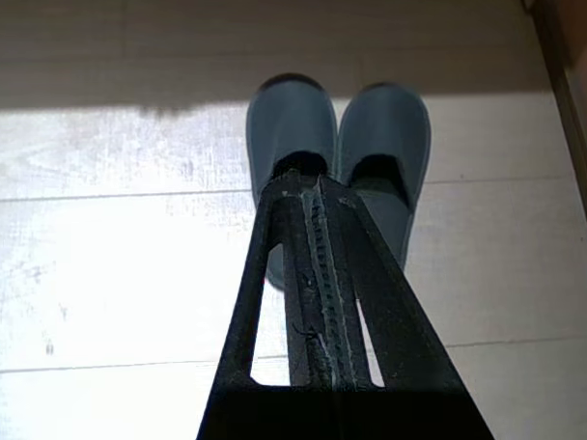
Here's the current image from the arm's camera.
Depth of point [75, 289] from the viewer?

Estimated at 26.7 inches.

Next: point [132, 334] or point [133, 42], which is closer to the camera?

Should be point [132, 334].

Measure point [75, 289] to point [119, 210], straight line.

Around 4.1 inches.

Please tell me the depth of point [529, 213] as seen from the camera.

30.1 inches or so.

